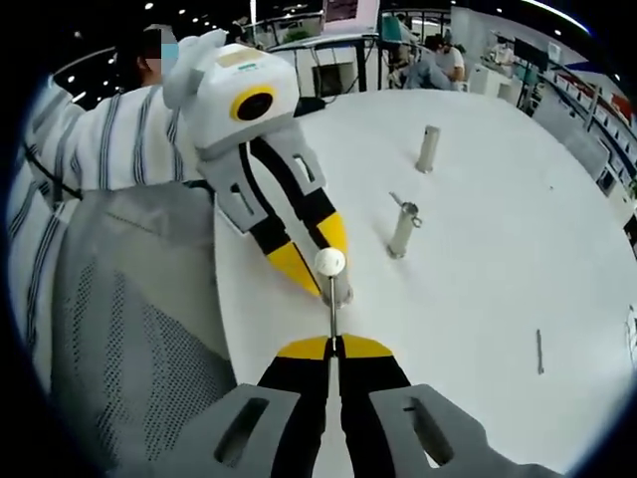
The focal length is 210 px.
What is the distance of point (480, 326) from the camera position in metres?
0.146

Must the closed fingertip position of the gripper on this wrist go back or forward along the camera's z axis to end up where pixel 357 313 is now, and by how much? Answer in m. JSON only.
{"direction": "forward", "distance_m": 0.044}

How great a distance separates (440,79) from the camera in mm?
1332

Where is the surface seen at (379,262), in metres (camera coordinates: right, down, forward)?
(0.047, 0.018, 0.193)

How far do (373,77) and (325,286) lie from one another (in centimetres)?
212.5

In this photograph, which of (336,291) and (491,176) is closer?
(336,291)

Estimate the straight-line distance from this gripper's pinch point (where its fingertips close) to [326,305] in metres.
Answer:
0.049

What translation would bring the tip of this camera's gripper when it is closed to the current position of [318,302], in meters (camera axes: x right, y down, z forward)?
(-0.013, -0.011, 0.053)

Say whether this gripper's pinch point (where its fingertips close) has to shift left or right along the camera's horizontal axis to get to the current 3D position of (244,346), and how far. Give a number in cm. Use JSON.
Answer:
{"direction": "left", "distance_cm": 7.8}

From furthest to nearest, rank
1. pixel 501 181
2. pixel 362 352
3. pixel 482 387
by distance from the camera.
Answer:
pixel 501 181 > pixel 482 387 > pixel 362 352

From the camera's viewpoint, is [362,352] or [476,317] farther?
[476,317]

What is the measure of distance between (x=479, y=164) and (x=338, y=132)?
0.247 meters

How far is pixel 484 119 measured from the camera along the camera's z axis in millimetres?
380

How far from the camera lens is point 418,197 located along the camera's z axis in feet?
0.766

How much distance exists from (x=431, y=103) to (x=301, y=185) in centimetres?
51.2

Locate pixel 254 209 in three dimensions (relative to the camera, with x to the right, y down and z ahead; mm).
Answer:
(-50, -23, 134)

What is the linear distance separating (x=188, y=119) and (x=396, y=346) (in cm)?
21.7

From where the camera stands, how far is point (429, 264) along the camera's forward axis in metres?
0.186

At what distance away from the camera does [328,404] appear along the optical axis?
0.423ft

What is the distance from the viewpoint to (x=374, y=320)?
0.541ft

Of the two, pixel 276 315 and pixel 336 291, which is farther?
pixel 276 315

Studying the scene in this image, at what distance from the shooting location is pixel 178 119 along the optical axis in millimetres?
125

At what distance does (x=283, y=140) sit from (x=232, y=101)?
0.063 metres

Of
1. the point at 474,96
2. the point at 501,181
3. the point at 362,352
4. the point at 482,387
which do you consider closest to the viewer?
the point at 362,352

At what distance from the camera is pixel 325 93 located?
1.889 metres

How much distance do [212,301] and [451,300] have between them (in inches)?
9.47

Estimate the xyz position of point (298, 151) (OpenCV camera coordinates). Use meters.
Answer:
(-0.023, -0.069, 0.148)
